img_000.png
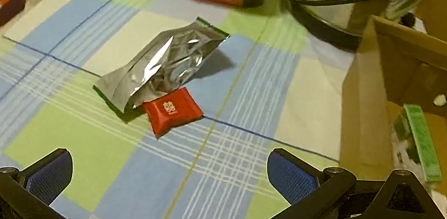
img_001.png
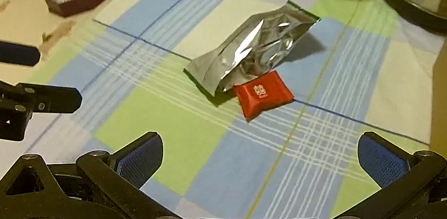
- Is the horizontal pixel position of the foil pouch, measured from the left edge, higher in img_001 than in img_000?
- Yes
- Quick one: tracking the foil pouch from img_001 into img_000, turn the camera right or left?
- Left
